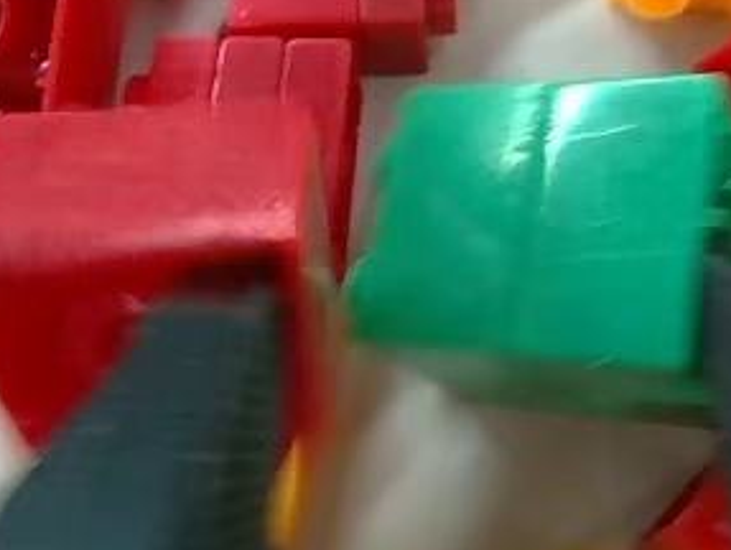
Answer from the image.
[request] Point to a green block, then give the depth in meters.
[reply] column 546, row 243, 0.101 m
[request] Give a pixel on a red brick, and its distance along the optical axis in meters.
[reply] column 128, row 248, 0.090 m
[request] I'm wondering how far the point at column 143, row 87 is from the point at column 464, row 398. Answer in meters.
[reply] 0.062
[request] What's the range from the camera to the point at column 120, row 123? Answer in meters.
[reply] 0.101
